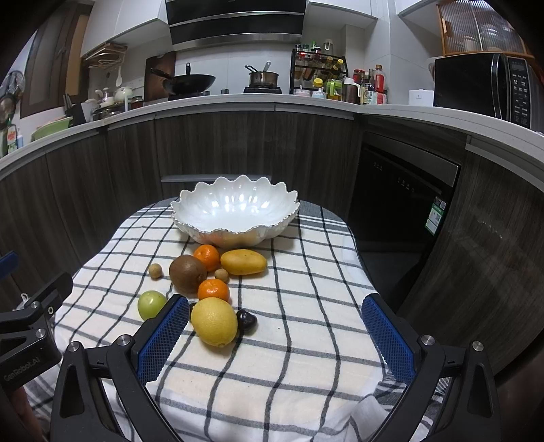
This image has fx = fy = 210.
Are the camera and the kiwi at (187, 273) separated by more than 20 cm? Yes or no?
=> Yes
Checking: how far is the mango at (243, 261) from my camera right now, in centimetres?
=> 33.2
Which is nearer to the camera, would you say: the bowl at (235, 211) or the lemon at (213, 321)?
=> lemon
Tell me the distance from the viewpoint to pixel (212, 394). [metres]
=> 0.172
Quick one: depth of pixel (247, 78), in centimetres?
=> 113.4
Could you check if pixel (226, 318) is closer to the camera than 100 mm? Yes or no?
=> No
